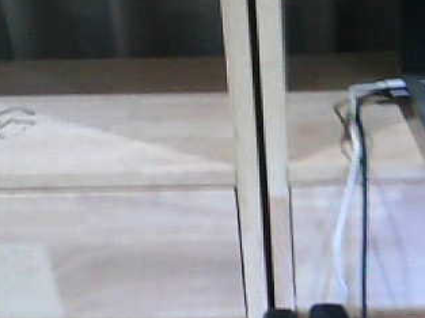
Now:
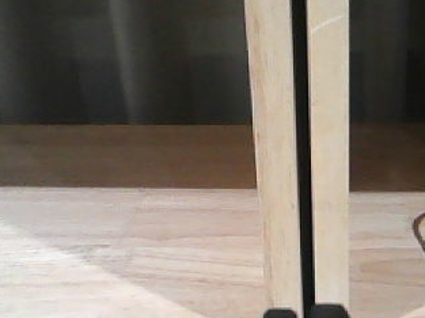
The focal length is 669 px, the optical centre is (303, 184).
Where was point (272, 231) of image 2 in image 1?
[235, 82]
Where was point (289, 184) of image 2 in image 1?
[245, 49]
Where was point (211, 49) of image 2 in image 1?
[183, 3]
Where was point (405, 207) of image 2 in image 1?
[329, 98]
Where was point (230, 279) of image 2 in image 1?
[207, 137]
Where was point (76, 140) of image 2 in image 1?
[82, 69]
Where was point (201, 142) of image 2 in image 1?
[179, 68]
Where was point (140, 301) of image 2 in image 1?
[147, 149]
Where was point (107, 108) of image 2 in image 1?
[101, 52]
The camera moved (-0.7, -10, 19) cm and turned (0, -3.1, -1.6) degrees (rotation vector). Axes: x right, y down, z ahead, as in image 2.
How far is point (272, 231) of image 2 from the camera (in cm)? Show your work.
Match in image 1: (235, 82)
Lens distortion: small
Corrected for the turn = (235, 82) rotated by (0, 3.1, 1.6) degrees = (274, 81)
Parallax in y = 81 − 231 = -150 px
Pixels from centre = 81 − 184 = -103 px
Depth = (focal length × move down − pixels from centre × move ahead) / parallax = (669 × (-10) − (-103) × 19) / (-150) = (-6690 − (-1957)) / (-150) = -4733 / (-150) = 31.6 cm
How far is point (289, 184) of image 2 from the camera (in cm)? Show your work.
Match in image 1: (245, 49)
Lens distortion: small
Corrected for the turn = (245, 49) rotated by (0, 3.1, 1.6) degrees = (285, 48)
Parallax in y = 48 − 184 = -136 px
Pixels from centre = 48 − 184 = -136 px
Depth = (focal length × move down − pixels from centre × move ahead) / parallax = (669 × (-10) − (-136) × 19) / (-136) = (-6690 − (-2584)) / (-136) = -4106 / (-136) = 30.2 cm
